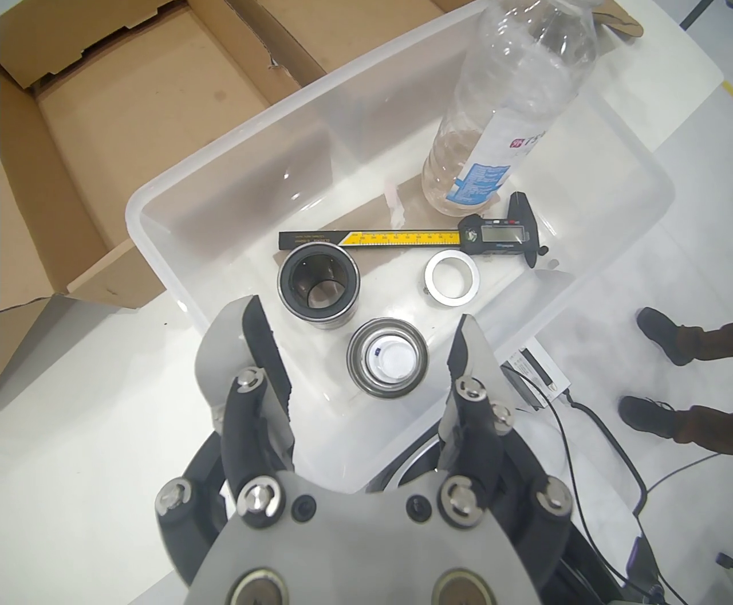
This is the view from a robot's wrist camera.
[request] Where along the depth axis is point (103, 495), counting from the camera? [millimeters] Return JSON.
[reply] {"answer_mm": 210}
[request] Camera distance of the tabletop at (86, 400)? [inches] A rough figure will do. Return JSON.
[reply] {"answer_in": 9}
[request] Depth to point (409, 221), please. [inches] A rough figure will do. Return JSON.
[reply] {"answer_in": 10}
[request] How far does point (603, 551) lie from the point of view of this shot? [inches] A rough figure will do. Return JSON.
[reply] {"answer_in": 21}
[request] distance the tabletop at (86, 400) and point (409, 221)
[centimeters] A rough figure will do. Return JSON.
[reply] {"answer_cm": 32}
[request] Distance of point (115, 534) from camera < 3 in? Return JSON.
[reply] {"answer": false}
